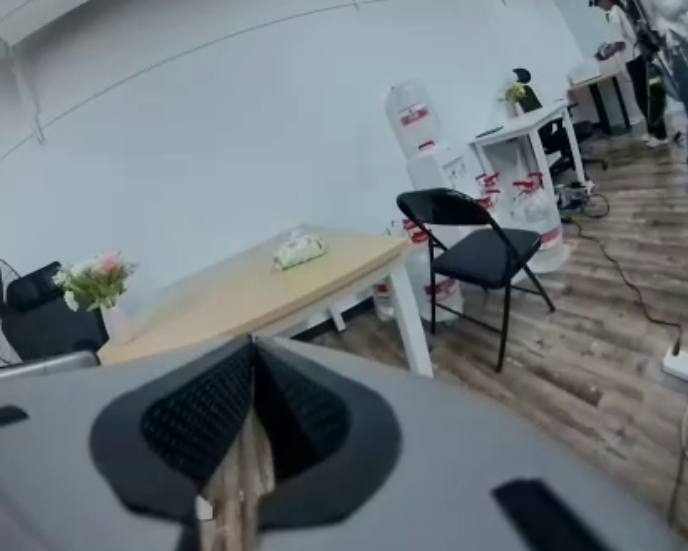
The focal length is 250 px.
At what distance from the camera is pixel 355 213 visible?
5.372 feet

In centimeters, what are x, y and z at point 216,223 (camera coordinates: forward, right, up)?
(132.1, -73.2, 28.6)

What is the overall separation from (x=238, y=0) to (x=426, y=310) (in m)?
2.351

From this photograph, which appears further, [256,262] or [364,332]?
[364,332]

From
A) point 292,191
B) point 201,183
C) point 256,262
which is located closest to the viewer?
point 256,262

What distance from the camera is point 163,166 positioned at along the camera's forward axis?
1.112 meters

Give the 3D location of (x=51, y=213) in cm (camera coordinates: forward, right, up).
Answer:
(86.8, -179.9, 28.3)

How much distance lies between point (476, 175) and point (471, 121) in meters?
0.447

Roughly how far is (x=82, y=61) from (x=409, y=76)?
2.406m

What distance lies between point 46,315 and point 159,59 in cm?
167.1

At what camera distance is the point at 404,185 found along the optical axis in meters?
1.734

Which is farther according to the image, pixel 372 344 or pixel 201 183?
pixel 372 344

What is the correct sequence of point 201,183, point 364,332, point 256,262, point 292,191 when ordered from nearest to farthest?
point 256,262 < point 201,183 < point 292,191 < point 364,332

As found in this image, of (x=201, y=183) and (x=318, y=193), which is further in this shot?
(x=318, y=193)

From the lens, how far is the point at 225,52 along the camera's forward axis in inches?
41.97

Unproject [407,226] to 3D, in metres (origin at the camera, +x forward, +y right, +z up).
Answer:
(1.631, 0.408, 0.293)

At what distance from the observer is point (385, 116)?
1.577 m

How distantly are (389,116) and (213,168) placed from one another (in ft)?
4.052

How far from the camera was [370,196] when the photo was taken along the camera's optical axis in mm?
1654

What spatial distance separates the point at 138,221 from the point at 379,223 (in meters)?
1.546

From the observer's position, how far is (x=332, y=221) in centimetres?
158.8

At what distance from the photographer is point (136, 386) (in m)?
0.068

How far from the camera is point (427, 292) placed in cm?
140.0
